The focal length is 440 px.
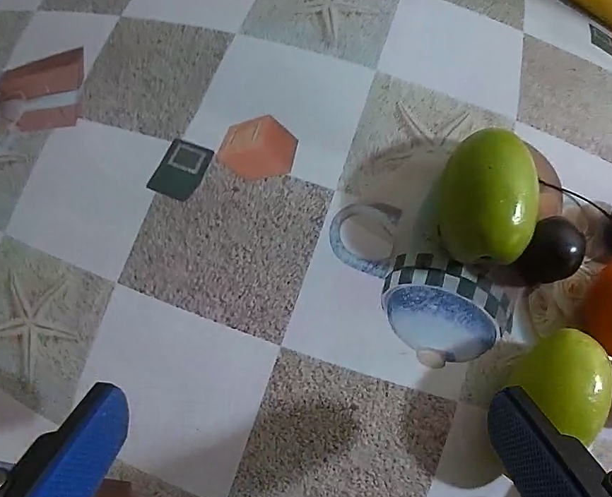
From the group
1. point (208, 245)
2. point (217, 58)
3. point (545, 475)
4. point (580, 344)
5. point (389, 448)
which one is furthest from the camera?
point (217, 58)

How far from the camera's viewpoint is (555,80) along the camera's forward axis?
0.588 feet

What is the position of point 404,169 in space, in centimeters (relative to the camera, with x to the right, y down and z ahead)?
(3.9, -3.1, 16.7)

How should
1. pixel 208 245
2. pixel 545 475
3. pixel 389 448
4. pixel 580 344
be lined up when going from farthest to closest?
1. pixel 208 245
2. pixel 389 448
3. pixel 580 344
4. pixel 545 475

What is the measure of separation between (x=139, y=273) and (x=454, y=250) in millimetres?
114

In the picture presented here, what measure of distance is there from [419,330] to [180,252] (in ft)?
0.302

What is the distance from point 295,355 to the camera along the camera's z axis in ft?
0.483

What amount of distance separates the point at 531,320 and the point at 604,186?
7.7cm

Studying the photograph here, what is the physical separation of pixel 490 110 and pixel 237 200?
0.117m

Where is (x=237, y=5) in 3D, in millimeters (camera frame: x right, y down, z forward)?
(-34, -121, 189)

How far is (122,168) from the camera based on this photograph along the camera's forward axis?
0.550ft

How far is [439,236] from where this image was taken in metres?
0.160

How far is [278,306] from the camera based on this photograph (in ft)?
0.499

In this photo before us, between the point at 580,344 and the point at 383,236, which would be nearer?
the point at 580,344

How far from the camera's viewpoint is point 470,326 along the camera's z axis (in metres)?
0.150

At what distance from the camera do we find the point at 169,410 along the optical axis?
0.141m

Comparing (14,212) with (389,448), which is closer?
(389,448)

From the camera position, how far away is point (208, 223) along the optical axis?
0.161m

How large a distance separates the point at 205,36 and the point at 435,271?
147mm

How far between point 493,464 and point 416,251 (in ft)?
0.281

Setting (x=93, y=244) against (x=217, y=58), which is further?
(x=217, y=58)

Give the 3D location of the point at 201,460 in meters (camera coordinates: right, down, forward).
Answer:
(-0.036, 0.074, 0.136)

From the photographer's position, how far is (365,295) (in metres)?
0.153
